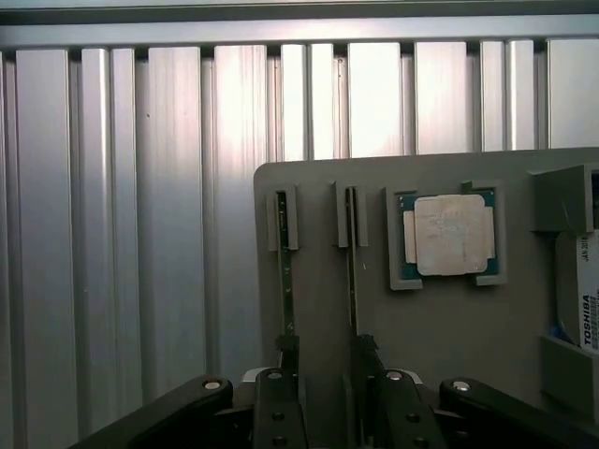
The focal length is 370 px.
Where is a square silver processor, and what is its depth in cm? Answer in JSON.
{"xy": [447, 229], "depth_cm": 19.8}
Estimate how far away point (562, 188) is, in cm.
18.8
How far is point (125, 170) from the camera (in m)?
0.223
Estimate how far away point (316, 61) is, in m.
0.222
